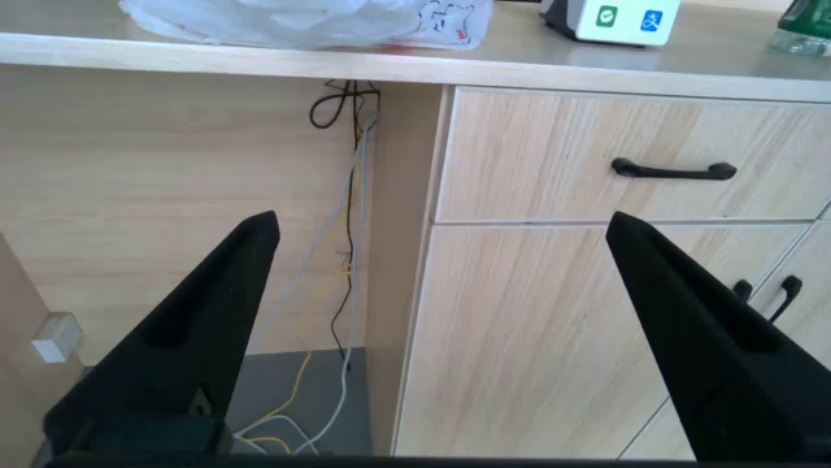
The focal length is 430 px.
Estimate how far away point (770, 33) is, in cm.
51.4
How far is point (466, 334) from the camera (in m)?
0.519
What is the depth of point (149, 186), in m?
0.830
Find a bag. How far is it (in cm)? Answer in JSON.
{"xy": [269, 24], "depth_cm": 26.4}
